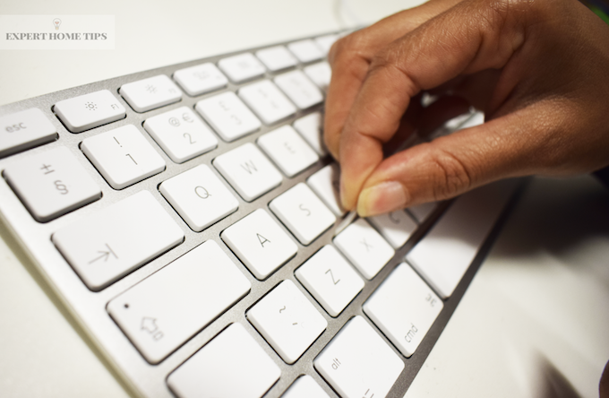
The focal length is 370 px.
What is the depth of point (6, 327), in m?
0.070
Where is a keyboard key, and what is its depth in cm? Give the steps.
Position in the image: (179, 301)
Edges: (125, 333), (235, 265)
Size in pixels = √((235 − 125)² + (333 − 265)²) = 129 px
Physical size ≈ 2.6 cm
Distance = focal length × physical size / size in pixels = 370 × 2.6 / 129 = 7.5 cm
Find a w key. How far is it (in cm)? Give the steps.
Position in the image: (248, 171)
Edges: (220, 155), (274, 186)
Size in pixels = √((274 − 220)² + (186 − 155)²) = 62 px
Physical size ≈ 1.7 cm
Distance = focal length × physical size / size in pixels = 370 × 1.7 / 62 = 10.1 cm
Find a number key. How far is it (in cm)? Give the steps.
Position in the image: (123, 156)
Edges: (81, 144), (164, 168)
Size in pixels = √((164 − 81)² + (168 − 144)²) = 86 px
Physical size ≈ 2.0 cm
Distance = focal length × physical size / size in pixels = 370 × 2.0 / 86 = 8.6 cm
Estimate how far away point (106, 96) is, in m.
0.092
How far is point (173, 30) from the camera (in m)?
0.119
